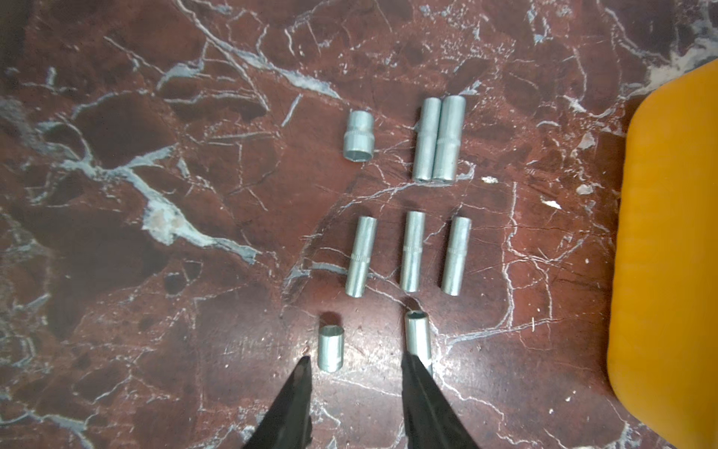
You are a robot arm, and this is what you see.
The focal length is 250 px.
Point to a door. No door in this image
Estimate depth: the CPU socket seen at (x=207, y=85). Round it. Not in frame
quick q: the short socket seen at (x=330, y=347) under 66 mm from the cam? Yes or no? No
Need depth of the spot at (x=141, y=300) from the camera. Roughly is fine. ~144 mm
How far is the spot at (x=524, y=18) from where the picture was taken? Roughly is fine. ~170 mm
